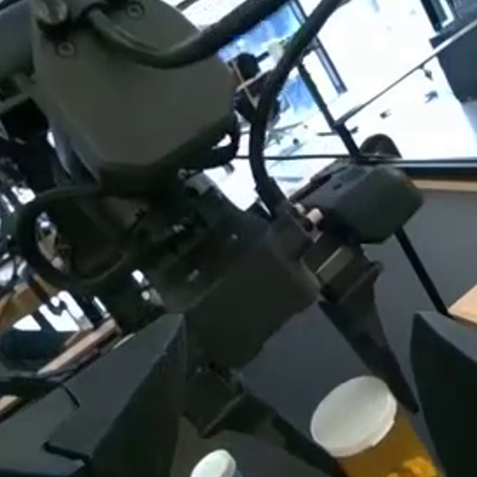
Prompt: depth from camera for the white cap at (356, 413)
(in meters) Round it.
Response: 0.27 m

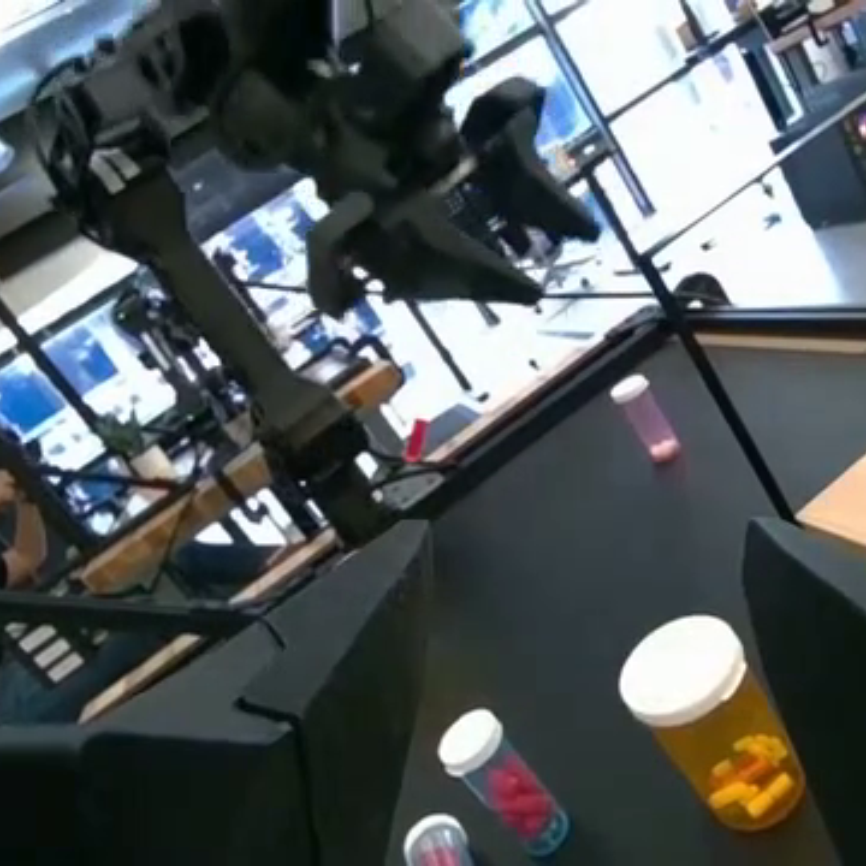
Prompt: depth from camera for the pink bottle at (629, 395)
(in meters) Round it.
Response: 0.59 m

